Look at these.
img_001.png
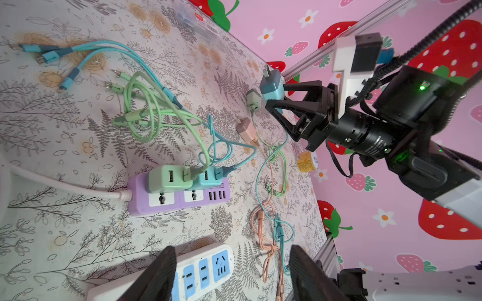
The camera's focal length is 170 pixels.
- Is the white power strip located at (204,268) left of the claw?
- Yes
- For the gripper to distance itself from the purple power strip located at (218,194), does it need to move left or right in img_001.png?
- Right
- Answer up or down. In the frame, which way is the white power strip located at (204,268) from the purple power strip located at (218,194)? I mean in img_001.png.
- Down
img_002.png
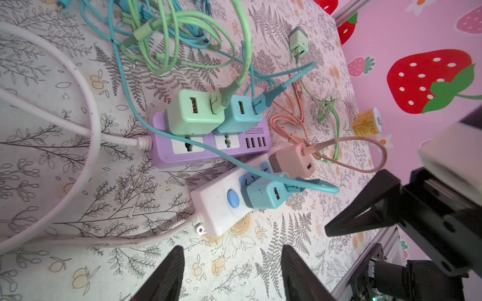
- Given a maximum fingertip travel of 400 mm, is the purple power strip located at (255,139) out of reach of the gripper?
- No
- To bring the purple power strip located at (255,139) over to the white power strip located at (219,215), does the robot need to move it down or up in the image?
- Down
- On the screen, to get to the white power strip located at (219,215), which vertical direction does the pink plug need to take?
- Down
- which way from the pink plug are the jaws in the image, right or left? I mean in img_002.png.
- Left
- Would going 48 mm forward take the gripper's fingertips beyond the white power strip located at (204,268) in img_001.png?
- No
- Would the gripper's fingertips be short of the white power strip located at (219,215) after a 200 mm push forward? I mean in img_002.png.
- No
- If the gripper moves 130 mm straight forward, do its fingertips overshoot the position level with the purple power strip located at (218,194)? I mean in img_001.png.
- No
